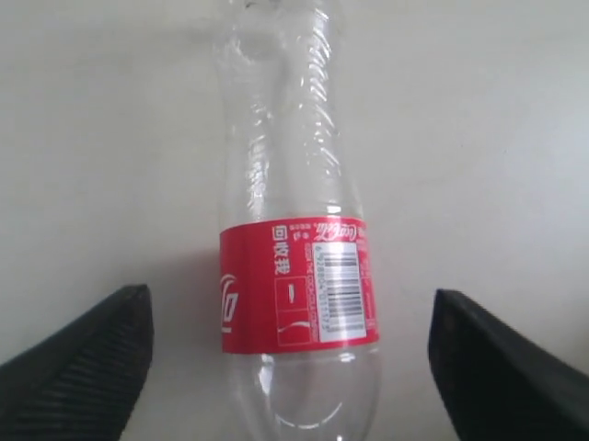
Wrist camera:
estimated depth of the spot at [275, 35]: 25.3 cm.
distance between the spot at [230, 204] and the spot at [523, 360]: 16.3 cm.
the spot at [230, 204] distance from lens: 22.6 cm.
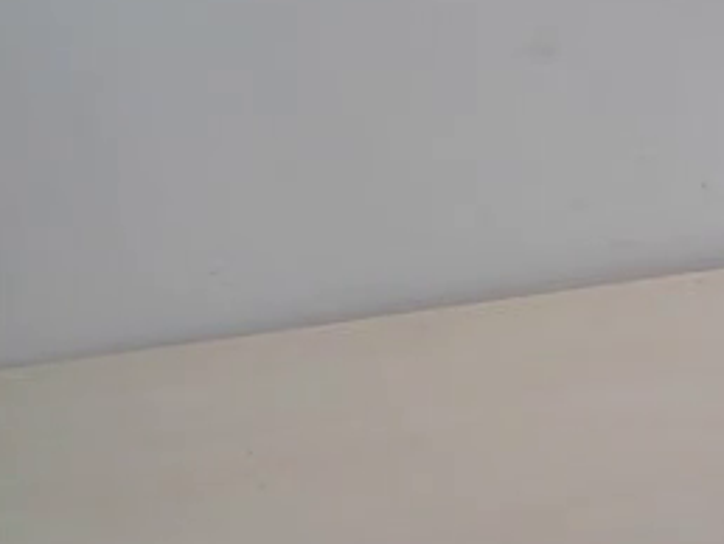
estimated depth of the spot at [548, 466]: 54.6 cm.
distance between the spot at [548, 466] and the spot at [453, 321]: 15.4 cm.
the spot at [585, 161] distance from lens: 68.7 cm.
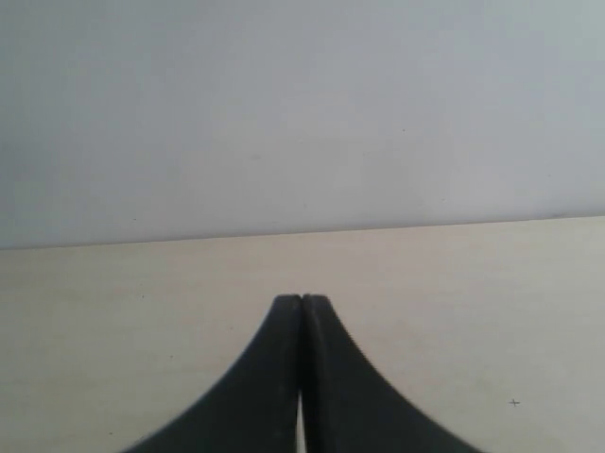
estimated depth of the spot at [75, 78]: 57.7 cm.
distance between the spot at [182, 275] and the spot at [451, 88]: 47.4 cm.
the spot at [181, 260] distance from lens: 62.8 cm.
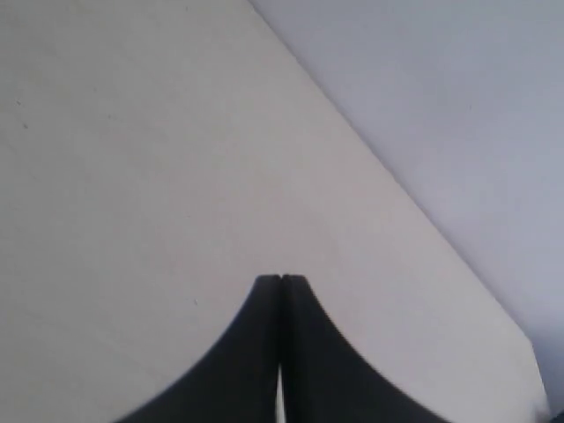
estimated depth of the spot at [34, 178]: 26.8 cm.
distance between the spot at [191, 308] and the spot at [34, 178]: 13.4 cm.
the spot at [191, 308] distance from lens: 31.3 cm.
